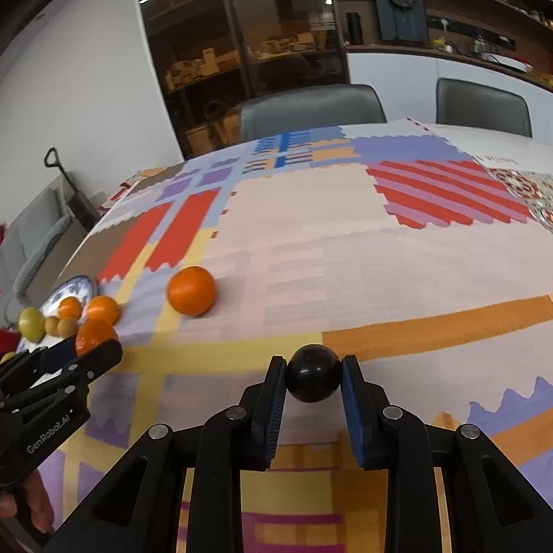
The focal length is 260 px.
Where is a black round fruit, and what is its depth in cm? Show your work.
Pixel: (312, 377)
Endpoints: (313, 343), (313, 403)
Apparent size = 403 − 343 = 60 px
Actual size ≈ 2.7 cm
Depth = focal length × actual size ÷ apparent size = 260 × 2.7 ÷ 60 = 11.7 cm
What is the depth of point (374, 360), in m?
0.15
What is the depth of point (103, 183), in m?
1.31
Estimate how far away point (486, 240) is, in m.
0.20
